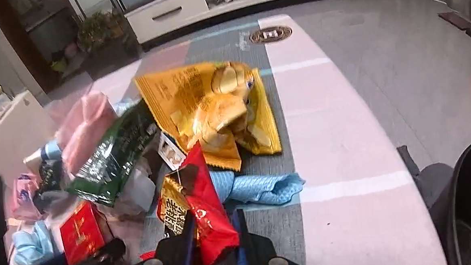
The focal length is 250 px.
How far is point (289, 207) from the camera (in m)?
0.20
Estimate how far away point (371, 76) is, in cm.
86.7
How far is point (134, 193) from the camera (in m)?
0.23
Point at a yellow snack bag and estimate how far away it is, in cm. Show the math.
Pixel: (216, 104)
Endpoints: (193, 64), (225, 167)
Apparent size = sqrt((225 - 193)^2 + (167 - 64)^2) = 108 px
Real size: about 10.4 cm
Distance from the camera = focal length * real size / apparent size = 250 * 10.4 / 108 = 24.1 cm
